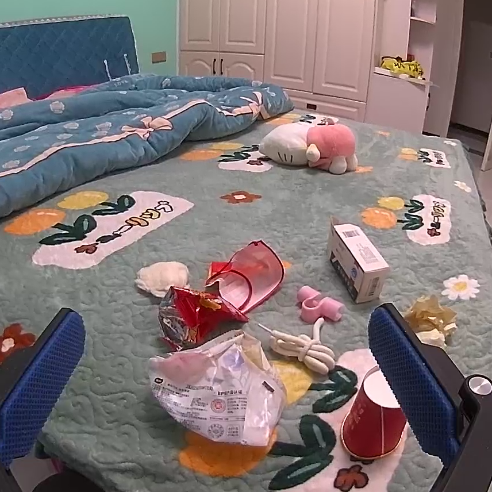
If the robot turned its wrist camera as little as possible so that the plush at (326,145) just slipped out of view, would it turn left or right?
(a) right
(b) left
(b)
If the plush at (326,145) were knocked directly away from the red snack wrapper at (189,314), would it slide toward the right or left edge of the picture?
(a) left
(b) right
(b)
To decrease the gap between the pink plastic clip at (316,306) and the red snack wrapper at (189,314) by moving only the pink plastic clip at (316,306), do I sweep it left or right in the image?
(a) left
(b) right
(a)
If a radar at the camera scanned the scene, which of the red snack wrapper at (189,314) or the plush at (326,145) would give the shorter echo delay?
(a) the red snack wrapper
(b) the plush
(a)
